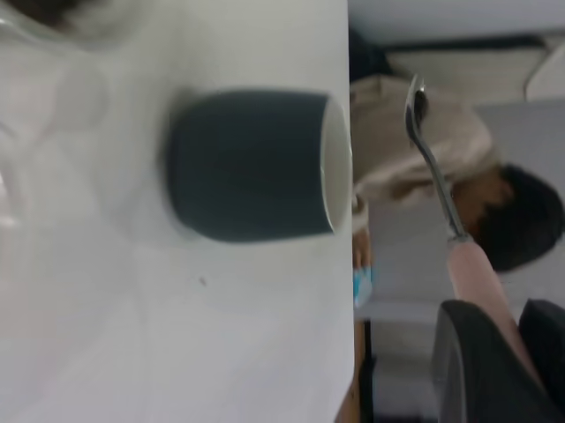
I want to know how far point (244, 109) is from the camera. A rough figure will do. 29 cm.
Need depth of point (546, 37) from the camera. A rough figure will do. 120 cm.
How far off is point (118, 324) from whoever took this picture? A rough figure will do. 27 cm.
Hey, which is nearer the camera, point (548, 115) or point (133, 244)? Point (133, 244).
